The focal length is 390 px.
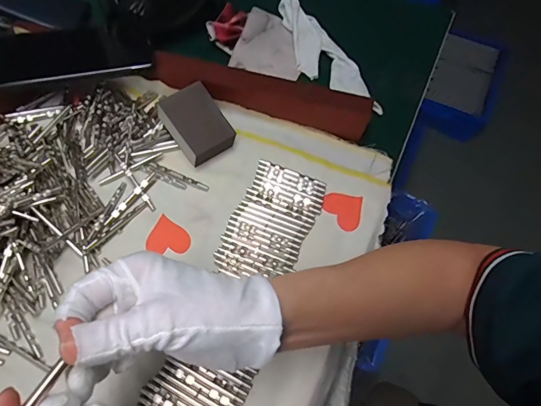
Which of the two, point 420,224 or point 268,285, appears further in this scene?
point 420,224

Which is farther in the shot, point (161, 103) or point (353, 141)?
point (353, 141)

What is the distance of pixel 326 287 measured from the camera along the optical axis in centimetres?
24.5

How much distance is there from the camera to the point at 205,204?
0.364 m

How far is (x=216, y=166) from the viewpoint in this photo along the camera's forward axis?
38.6cm

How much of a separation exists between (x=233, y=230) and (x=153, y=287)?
0.161 meters

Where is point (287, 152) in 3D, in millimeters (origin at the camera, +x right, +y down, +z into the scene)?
(14, -49, 399)

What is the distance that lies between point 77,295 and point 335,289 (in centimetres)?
15.4

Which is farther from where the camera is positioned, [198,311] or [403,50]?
[403,50]

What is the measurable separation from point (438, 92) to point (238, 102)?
1.345 m

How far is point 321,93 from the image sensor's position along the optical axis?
1.305 ft

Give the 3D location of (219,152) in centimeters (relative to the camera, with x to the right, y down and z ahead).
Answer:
(-5.3, -5.0, 39.3)

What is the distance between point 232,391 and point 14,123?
0.343 m

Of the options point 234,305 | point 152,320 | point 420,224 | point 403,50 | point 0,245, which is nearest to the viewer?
point 152,320

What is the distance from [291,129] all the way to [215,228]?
0.137m

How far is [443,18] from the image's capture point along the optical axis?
52.9 centimetres

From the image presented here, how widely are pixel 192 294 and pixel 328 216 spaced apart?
204 millimetres

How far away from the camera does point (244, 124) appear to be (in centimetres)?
41.1

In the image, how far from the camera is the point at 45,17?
1.447 feet

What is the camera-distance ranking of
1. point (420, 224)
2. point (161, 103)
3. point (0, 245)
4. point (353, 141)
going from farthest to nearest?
point (420, 224), point (353, 141), point (161, 103), point (0, 245)

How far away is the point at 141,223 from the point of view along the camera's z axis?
0.347 m

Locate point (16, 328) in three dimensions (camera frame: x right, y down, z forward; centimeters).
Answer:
(-20.9, 10.4, 28.5)

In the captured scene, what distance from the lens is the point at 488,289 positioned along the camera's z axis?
11.02 inches
